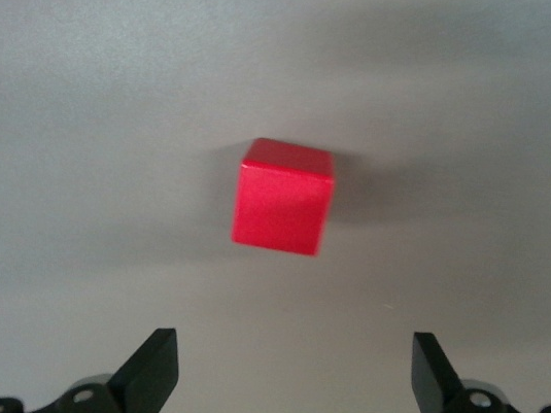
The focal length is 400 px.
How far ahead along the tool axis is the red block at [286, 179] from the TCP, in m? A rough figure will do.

0.06 m

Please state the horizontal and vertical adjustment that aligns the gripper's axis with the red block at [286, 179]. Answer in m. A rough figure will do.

left 0.01 m, up 0.07 m

